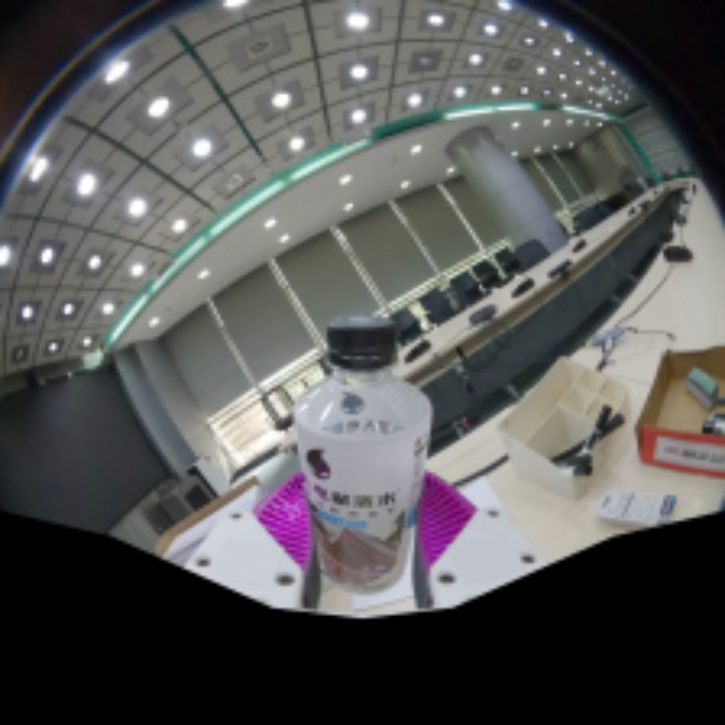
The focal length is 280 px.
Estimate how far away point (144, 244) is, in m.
2.019
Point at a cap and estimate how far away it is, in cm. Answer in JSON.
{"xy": [357, 338], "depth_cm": 9.1}
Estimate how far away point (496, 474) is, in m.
0.478
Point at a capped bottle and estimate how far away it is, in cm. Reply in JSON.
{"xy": [354, 454], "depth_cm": 8.6}
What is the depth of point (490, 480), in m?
0.472
